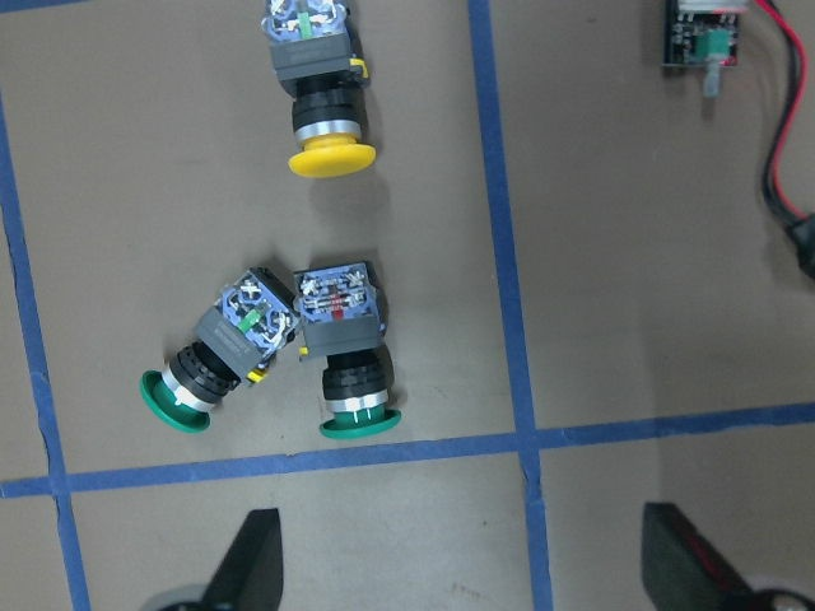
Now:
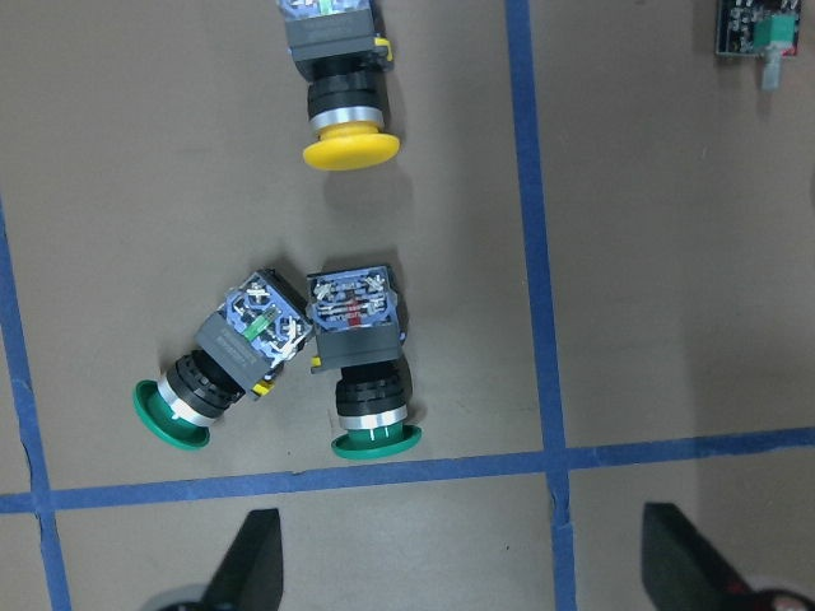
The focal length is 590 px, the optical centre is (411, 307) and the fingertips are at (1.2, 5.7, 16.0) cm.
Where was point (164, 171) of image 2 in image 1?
[166, 181]
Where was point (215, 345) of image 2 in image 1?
[213, 337]
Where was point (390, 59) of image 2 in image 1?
[366, 76]
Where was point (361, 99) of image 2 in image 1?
[339, 113]
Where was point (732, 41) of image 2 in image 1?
[676, 53]
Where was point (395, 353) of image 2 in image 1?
[375, 342]
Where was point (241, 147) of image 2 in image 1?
[234, 157]
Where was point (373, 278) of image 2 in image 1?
[353, 274]
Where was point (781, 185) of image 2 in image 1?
[726, 184]
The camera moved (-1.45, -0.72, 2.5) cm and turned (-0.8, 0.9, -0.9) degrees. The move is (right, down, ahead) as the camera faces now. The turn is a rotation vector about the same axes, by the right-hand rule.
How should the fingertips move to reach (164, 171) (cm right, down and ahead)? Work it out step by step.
Same point in image 1: (166, 181)
Lens distortion: small
Without the rotation = (166, 181) rotated by (0.8, -0.9, 0.9) degrees = (156, 168)
Shift in x = 156 - 164 = -8 px, too small to triangulate
Depth by eye ≈ 26.0 cm
Right of the camera = (x - centre x) · depth / focal length = (164 - 411) · 26.0 / 590 = -10.9 cm
Down from the camera = (y - centre y) · depth / focal length = (171 - 307) · 26.0 / 590 = -6.0 cm
From the fingertips = (right, down, depth) - fingertips = (-10.9, -6.0, 26.0) - (1.2, 5.7, 16.0) = (-12.1, -11.7, 10.0) cm
Would the fingertips close on that exact spot? no
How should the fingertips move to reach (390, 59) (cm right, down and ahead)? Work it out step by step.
Same point in image 1: (366, 76)
Lens distortion: small
Without the rotation = (366, 76) rotated by (0.8, -0.9, 0.9) degrees = (360, 65)
Shift in x = 360 - 390 = -30 px
Pixels from centre = 360 - 411 = -51 px
Depth = (focal length · move right - pixels from centre · move ahead) / shift = (590 · (-1.45) - (-51) · 2.5) / (-30) = (-855.5 - (-127.5)) / (-30) = -728 / (-30) = 24.3 cm
Right of the camera = (x - centre x) · depth / focal length = (390 - 411) · 24.3 / 590 = -0.9 cm
Down from the camera = (y - centre y) · depth / focal length = (59 - 307) · 24.3 / 590 = -10.2 cm
From the fingertips = (right, down, depth) - fingertips = (-0.9, -10.2, 24.3) - (1.2, 5.7, 16.0) = (-2.1, -15.9, 8.3) cm
Would the fingertips close on that exact spot? no
